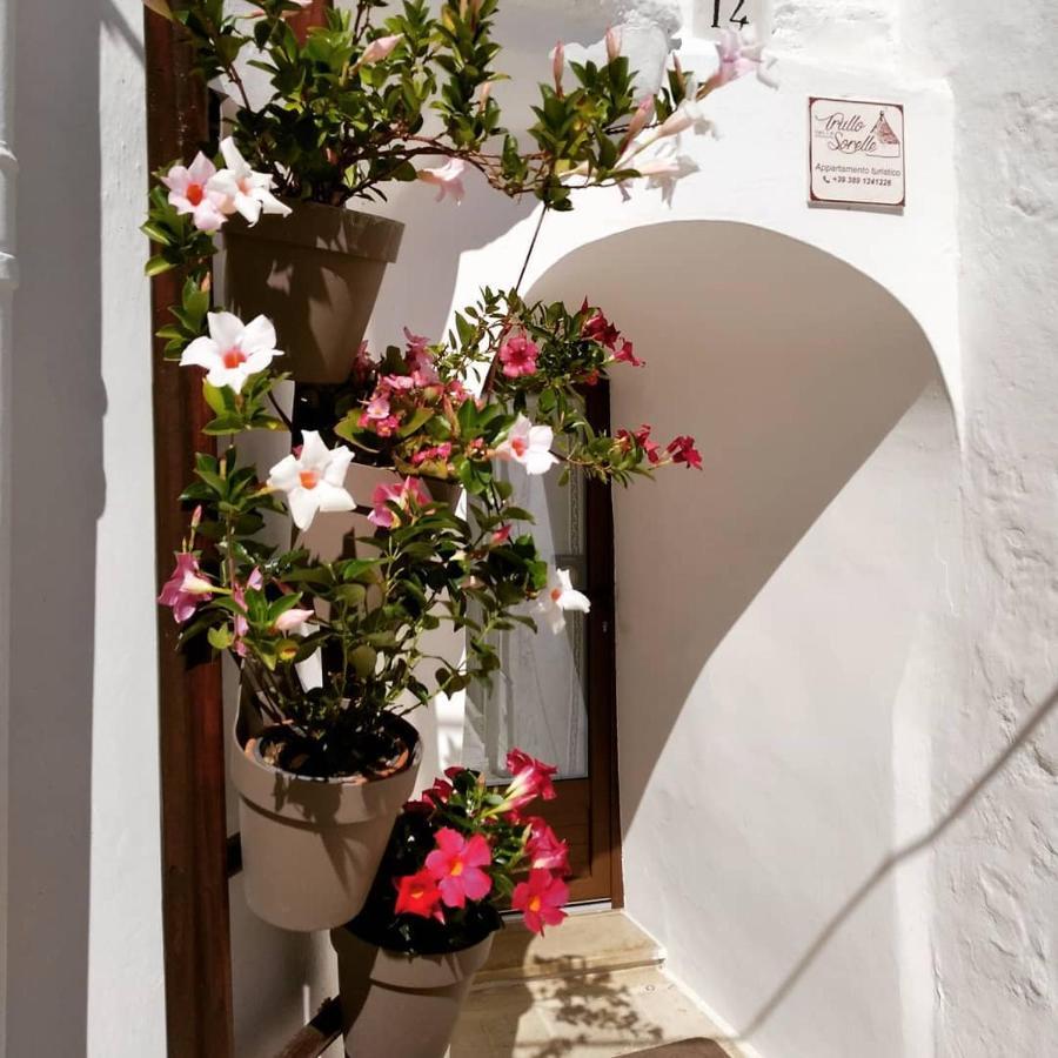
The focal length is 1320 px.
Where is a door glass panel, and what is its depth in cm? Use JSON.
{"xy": [541, 656], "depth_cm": 350.6}
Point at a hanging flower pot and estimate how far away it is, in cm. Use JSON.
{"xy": [314, 832], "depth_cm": 142.8}
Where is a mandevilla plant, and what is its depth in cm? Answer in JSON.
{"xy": [468, 864], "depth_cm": 146.9}
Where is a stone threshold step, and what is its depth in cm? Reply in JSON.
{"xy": [569, 949], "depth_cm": 330.3}
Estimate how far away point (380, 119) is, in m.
1.418
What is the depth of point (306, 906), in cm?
144.5
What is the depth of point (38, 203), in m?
1.446
